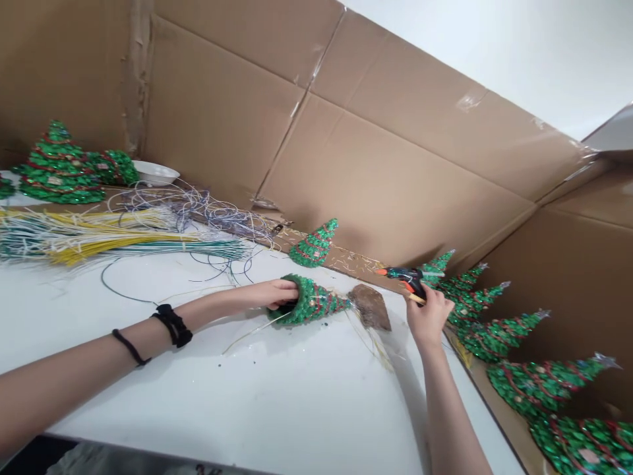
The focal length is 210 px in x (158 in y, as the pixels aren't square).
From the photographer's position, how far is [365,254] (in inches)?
29.68

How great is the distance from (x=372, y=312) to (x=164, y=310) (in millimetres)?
381

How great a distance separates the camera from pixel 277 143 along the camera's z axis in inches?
21.91

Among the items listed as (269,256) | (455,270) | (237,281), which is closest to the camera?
(237,281)

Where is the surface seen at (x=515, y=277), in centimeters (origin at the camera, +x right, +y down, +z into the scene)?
(74.3, 19.6, 74.4)

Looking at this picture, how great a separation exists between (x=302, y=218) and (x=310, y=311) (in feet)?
1.44

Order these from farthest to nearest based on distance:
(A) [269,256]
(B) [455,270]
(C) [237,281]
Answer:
(B) [455,270], (A) [269,256], (C) [237,281]

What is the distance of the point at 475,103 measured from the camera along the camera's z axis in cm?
44.4

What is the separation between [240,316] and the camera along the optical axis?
334mm

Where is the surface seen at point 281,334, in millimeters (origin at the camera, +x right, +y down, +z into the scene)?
(-55, 203, 335)

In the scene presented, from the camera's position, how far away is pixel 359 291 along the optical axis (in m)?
0.52

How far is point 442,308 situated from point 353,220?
40.7 cm

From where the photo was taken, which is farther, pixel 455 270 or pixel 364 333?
pixel 455 270

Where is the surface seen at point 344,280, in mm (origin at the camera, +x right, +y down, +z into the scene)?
(75, 150, 551)

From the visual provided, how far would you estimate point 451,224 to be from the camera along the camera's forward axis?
2.095 feet

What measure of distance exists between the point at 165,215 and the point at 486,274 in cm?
102.9

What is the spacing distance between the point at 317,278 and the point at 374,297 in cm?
15.9

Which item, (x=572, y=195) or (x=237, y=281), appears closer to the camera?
(x=237, y=281)

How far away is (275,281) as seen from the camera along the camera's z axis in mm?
331

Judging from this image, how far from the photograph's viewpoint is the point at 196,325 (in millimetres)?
250

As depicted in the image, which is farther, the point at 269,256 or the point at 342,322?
the point at 269,256

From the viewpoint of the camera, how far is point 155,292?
0.32m

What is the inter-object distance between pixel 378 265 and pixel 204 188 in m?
0.62
